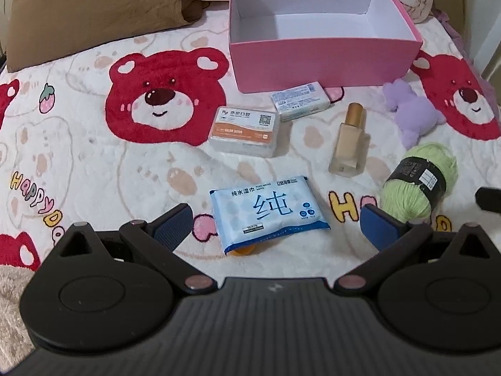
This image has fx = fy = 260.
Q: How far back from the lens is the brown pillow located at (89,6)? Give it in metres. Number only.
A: 0.390
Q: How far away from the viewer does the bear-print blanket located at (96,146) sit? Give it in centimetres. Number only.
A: 32.0
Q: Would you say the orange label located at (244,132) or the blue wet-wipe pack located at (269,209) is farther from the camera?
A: orange label
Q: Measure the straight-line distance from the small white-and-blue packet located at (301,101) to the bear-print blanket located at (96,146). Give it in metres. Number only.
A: 0.310
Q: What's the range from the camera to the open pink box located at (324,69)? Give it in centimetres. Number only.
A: 34.6
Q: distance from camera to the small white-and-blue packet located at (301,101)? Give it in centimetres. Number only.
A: 35.4
